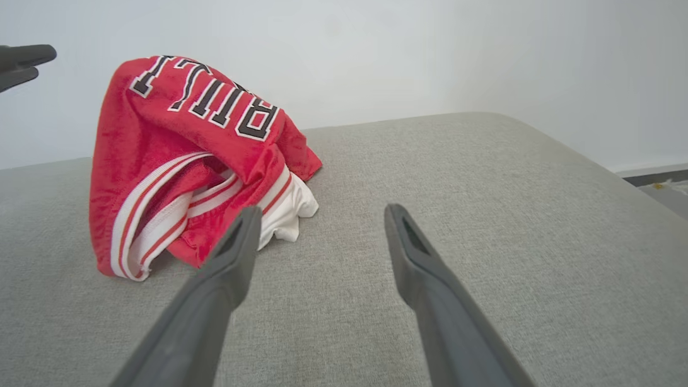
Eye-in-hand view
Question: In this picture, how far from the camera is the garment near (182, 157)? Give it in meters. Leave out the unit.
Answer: 0.235

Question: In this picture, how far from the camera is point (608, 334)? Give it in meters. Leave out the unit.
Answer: 0.183

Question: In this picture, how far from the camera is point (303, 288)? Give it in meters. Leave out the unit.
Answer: 0.221

